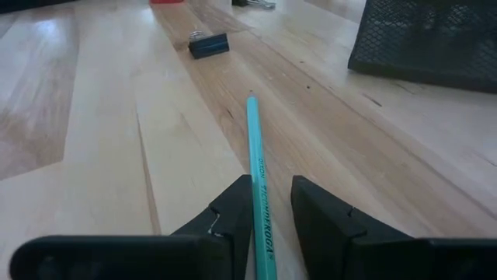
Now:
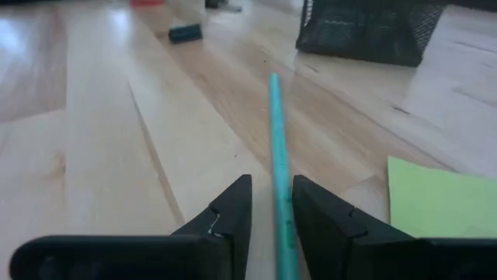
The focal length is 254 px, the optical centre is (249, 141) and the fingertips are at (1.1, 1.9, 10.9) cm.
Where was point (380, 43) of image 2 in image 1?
[455, 59]
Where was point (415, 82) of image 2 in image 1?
out of view
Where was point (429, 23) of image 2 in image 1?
out of view
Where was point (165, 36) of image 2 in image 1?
[185, 48]
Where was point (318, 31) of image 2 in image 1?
[376, 45]
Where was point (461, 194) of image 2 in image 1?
out of view
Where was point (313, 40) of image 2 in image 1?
[370, 57]
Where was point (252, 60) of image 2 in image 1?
[289, 83]
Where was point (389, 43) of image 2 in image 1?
[467, 61]
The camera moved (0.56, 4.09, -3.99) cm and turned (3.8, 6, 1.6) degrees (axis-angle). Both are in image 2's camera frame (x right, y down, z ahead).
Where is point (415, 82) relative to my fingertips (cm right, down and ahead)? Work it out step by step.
Same point in image 1: out of view, so can't triangulate
Depth ≈ 18.5 cm
Right of the camera = (x - centre x) * depth / focal length = (415 - 249) * 18.5 / 254 = 12.1 cm
Down from the camera = (y - centre y) * depth / focal length = (82 - 141) * 18.5 / 254 = -4.3 cm
From the fingertips = (right, down, depth) - fingertips = (12.1, -4.3, 18.5) - (1.1, 1.9, 10.9) = (11.0, -6.2, 7.6) cm
Would closing now pinch that exact spot? no
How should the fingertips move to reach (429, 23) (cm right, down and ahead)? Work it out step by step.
Same point in image 1: out of view, so can't triangulate
Depth ≈ 18.6 cm
Right of the camera ≈ 13.4 cm
Down from the camera ≈ -8.7 cm
From the fingertips = (right, down, depth) - fingertips = (13.4, -8.7, 18.6) - (1.1, 1.9, 10.9) = (12.3, -10.6, 7.7) cm
Would closing now pinch that exact spot? no
